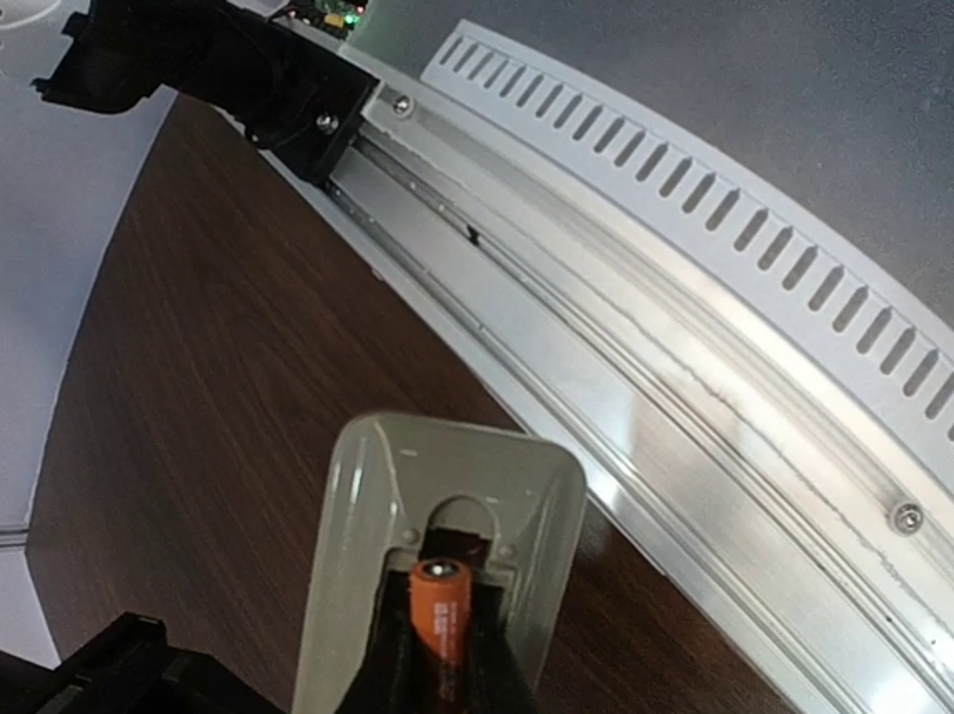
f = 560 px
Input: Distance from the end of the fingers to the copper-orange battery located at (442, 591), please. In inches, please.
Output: 0.8 in
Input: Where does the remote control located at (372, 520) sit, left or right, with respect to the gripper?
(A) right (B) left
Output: (B)
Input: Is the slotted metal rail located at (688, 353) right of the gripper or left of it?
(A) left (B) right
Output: (B)
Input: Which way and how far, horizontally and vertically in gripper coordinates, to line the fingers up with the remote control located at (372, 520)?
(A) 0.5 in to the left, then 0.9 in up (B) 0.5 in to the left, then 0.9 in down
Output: (A)
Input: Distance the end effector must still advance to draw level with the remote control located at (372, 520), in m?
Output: 0.009 m
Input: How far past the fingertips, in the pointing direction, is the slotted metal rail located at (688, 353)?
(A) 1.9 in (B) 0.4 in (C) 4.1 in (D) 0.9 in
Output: (C)
